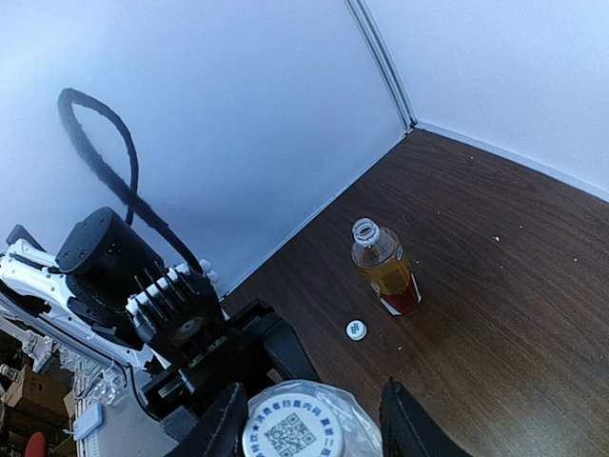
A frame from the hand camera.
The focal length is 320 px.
How much distance separates the camera from the amber bottle at (384, 271)?
Approx. 39.5 cm
Which one is more in the foreground, the point at (63, 312) or the cap at (291, 430)?
The cap at (291, 430)
What's farther from the viewpoint: the point at (117, 138) or the point at (343, 52)?
The point at (343, 52)
